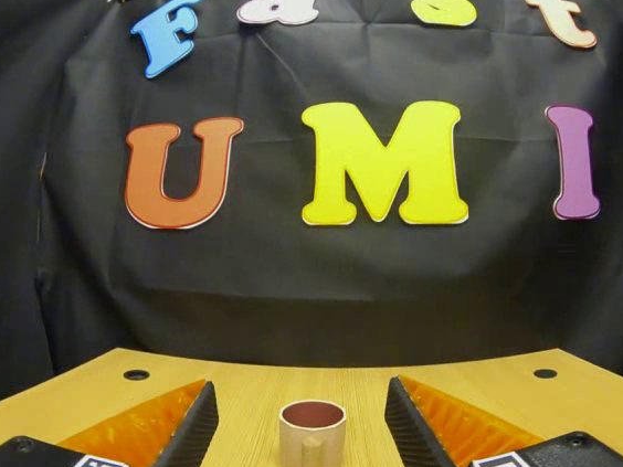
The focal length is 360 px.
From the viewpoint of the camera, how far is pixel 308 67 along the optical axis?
0.737m

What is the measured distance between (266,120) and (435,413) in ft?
2.408

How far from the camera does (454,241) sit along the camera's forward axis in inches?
26.15

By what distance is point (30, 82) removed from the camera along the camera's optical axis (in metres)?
0.635

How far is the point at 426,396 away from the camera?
0.121m

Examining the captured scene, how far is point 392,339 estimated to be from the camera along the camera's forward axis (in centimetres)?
67.8

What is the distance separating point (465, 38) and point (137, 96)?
87.1 cm

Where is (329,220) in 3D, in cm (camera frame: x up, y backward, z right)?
(3.0, -69.3, 3.6)

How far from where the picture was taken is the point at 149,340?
2.332 ft

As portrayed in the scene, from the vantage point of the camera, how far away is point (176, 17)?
0.796 metres

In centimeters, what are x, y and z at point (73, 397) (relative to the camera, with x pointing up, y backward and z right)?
(-30.8, -42.6, -39.5)

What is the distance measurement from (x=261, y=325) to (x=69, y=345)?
1.715 feet

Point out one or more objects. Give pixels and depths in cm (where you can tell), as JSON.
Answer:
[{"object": "wooden desk", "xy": [598, 425]}, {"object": "cup", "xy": [310, 441], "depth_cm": 28.8}]

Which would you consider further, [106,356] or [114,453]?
[106,356]

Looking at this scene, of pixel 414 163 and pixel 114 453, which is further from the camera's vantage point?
pixel 414 163

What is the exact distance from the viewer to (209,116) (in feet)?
2.470

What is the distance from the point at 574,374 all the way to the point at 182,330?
0.839 meters

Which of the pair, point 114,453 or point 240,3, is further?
point 240,3
